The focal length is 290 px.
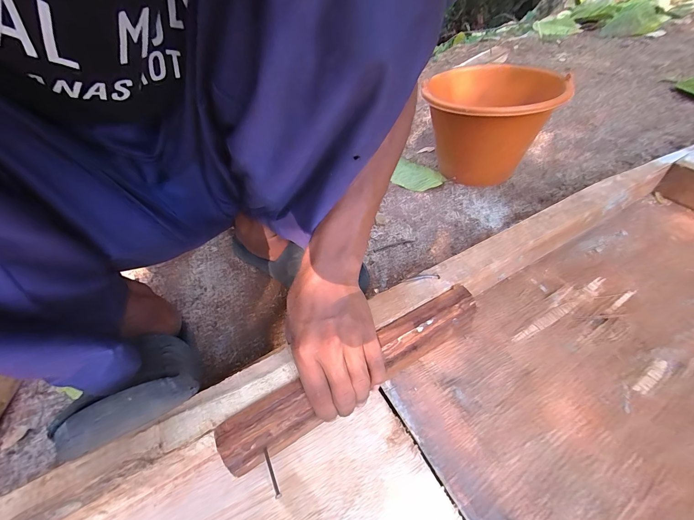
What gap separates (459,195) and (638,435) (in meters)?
0.43

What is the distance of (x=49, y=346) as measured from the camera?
199 millimetres

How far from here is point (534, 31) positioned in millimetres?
1398

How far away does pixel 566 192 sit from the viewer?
22.18 inches

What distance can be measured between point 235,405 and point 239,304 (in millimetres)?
218

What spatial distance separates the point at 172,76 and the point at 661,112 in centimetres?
110.1

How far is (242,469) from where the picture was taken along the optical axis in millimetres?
260

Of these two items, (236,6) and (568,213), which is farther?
(568,213)

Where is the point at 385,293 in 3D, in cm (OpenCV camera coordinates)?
(4.3, 3.8, 33.0)

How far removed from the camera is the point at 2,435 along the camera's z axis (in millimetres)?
360

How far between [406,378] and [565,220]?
0.30 meters

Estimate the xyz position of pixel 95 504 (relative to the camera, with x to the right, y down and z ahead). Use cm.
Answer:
(-20.6, 20.0, 24.1)

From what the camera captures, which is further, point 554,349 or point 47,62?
point 554,349

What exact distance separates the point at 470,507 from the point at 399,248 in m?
0.35

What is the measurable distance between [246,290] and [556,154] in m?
0.73

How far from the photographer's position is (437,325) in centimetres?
31.1

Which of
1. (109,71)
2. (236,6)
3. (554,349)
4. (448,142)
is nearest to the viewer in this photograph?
(236,6)

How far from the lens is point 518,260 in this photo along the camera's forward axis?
1.243ft

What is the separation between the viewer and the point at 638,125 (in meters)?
0.76

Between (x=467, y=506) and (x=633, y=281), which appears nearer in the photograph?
(x=467, y=506)

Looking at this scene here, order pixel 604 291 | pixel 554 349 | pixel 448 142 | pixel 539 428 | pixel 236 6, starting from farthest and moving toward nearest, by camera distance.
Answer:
pixel 448 142
pixel 604 291
pixel 554 349
pixel 539 428
pixel 236 6

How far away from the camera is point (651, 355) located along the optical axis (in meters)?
0.32

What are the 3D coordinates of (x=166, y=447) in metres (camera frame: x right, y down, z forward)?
(-0.153, 0.159, 0.250)
